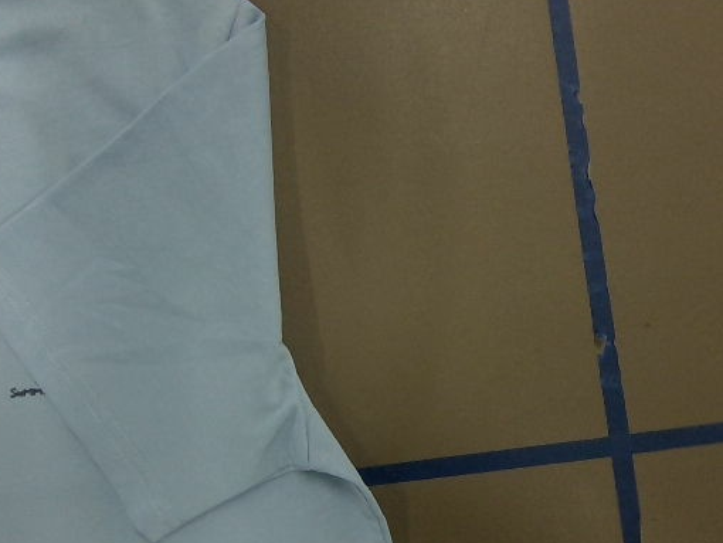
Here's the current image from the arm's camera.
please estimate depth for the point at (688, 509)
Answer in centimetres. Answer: 32.4 centimetres
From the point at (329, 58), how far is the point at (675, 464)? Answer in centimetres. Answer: 26.6 centimetres
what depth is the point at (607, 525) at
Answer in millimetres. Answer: 325 millimetres
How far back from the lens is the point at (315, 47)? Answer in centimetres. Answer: 33.7 centimetres
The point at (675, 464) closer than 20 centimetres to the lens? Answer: nope
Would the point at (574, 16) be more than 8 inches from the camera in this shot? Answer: yep
